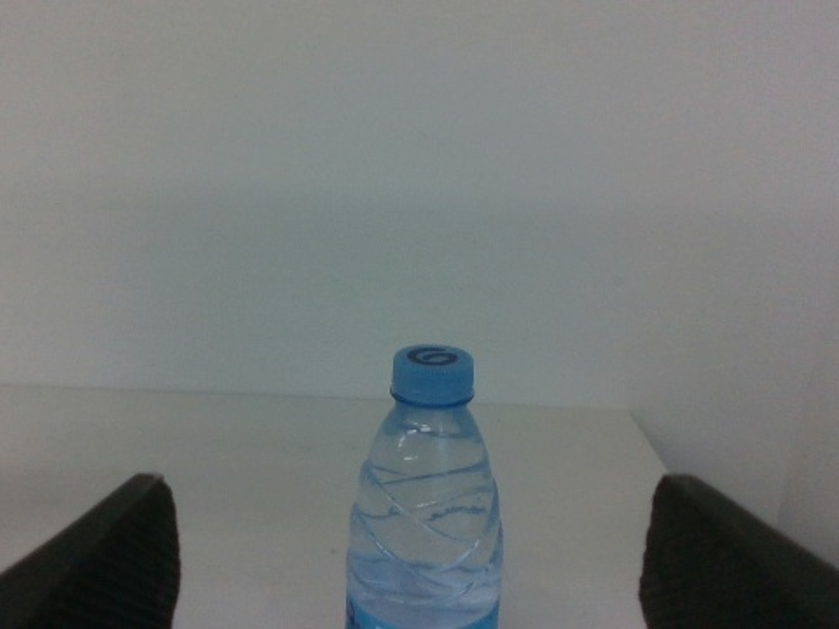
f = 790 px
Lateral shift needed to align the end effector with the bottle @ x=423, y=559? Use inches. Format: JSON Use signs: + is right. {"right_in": 0.5}
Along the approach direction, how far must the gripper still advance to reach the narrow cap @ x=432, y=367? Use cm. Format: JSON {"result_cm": 17.3}
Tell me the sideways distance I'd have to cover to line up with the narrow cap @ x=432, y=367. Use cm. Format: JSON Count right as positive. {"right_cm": 1.6}
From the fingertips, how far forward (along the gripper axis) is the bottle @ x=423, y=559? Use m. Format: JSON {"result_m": 0.148}
